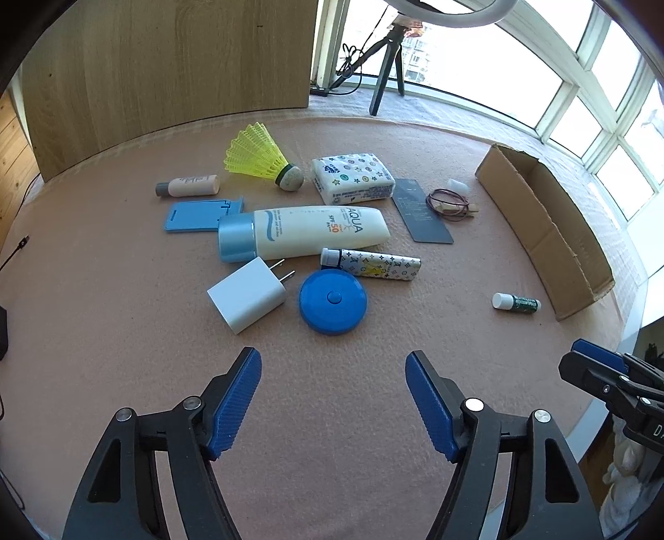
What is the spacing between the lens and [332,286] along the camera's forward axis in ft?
0.620

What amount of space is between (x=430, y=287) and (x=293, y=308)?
0.121 metres

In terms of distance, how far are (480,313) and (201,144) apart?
0.386 metres

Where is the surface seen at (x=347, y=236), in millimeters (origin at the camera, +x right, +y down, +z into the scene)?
(11, -38, 202)

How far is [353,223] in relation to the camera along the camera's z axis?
0.206 meters

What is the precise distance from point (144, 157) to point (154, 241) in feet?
0.574

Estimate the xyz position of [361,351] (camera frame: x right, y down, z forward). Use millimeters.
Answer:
(20, 50, 183)

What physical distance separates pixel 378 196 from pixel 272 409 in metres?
0.217

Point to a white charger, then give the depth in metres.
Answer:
(248,294), 0.165 metres

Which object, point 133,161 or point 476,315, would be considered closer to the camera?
point 476,315

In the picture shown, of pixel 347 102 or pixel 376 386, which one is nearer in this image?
pixel 376 386

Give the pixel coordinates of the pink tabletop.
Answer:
(103, 312)

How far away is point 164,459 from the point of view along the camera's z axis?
0.391 ft

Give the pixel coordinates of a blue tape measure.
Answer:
(333, 303)

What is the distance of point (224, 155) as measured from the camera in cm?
26.4

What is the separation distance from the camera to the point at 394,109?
40.8cm

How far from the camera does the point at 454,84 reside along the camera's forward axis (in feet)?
1.608

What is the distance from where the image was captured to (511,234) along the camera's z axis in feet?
0.923

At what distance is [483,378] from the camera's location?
7.24 inches

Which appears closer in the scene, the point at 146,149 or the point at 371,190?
the point at 371,190
